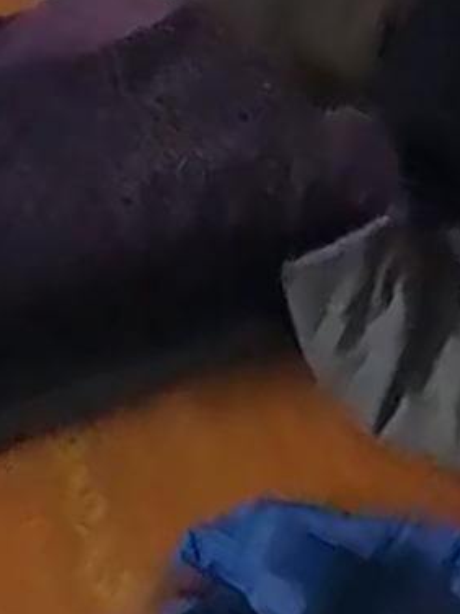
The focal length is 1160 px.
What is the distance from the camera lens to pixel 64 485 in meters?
0.832

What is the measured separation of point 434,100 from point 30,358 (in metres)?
0.383

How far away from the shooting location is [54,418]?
832mm

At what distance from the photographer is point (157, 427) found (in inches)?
33.77

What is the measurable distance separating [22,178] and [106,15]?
16.7cm

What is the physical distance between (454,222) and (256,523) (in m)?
0.273

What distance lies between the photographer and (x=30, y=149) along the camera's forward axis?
2.537ft

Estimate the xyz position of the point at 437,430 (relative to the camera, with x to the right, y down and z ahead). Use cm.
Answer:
(14.9, 8.7, 84.3)

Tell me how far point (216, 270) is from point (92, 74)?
167mm

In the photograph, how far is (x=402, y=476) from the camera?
85.9 cm

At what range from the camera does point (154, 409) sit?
86.0 centimetres

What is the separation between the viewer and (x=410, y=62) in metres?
0.952

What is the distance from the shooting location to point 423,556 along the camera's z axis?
2.500 ft

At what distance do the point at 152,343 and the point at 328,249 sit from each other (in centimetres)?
14.5

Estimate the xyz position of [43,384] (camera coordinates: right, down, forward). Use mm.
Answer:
(-129, 53, 820)

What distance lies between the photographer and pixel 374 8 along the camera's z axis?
0.986 meters

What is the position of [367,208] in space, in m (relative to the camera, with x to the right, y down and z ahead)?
(0.098, -0.070, 0.825)
